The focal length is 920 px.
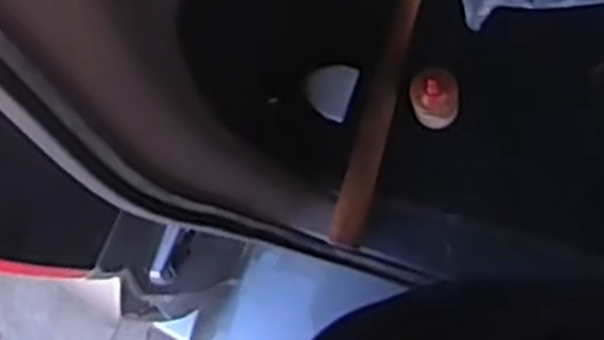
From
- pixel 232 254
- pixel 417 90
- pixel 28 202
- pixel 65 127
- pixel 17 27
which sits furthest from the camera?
pixel 232 254

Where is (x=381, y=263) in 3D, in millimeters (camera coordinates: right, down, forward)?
(83, 98, 969)

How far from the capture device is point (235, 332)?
1.06 meters

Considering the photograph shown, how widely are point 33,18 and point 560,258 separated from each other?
71.6 centimetres

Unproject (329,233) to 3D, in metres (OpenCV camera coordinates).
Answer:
(0.028, 0.065, 0.940)

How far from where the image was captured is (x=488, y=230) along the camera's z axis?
987mm

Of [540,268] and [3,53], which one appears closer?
[3,53]

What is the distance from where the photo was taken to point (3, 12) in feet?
1.24

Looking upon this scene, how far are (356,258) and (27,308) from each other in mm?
955

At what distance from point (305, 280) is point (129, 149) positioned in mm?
531

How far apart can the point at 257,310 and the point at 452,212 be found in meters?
0.25

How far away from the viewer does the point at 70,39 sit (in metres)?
0.43

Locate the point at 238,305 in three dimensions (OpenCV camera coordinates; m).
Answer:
(-0.072, 0.154, 1.053)

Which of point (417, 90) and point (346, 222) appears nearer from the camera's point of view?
point (417, 90)

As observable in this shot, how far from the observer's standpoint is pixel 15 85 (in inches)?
16.14

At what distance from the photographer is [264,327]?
1.05 meters

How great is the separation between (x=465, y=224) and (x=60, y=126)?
607 millimetres

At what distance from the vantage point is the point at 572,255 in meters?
0.97

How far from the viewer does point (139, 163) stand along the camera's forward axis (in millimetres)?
558

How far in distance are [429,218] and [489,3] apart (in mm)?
230

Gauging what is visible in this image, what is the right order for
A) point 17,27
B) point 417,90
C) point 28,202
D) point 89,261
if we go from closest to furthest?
point 17,27 → point 28,202 → point 89,261 → point 417,90

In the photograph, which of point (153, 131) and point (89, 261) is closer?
point (153, 131)

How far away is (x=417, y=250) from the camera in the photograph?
974mm
